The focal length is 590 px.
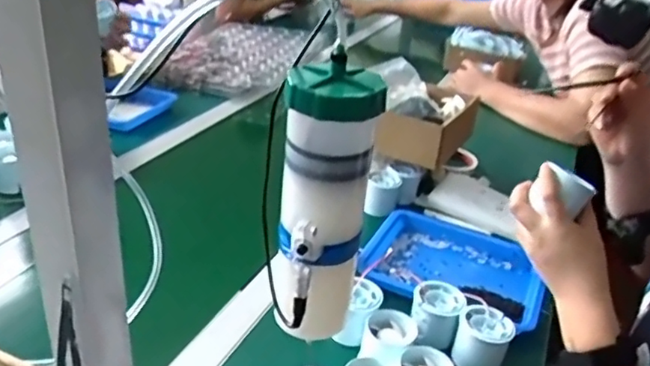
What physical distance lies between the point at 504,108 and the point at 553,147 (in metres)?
0.141

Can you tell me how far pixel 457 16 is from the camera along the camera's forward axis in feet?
6.634

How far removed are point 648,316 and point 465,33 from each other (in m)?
1.307

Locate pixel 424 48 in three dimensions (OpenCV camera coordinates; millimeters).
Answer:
(404, -547, 2387)

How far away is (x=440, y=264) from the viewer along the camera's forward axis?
0.780 meters

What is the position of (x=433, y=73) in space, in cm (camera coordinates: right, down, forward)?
(46.6, -47.2, 252.5)

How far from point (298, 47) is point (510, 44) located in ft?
2.073

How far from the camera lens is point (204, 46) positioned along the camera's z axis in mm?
1524

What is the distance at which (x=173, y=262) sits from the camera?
3.646 feet

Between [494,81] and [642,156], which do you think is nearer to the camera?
[642,156]

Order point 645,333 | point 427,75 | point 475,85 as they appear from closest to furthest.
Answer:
point 645,333 < point 475,85 < point 427,75

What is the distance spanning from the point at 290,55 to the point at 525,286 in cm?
92.1

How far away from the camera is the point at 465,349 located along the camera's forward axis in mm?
604

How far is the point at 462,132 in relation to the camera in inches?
41.56

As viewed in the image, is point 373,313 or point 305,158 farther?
point 373,313

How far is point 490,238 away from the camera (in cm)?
82.5

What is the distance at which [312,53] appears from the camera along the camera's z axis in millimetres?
1653

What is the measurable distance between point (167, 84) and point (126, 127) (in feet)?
0.841

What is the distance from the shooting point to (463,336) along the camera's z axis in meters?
0.604

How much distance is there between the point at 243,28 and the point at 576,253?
4.471 ft

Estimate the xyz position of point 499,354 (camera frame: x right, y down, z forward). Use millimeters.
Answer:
(178, 175, 599)

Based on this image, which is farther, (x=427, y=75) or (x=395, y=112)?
(x=427, y=75)

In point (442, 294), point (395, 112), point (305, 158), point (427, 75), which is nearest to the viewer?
point (305, 158)
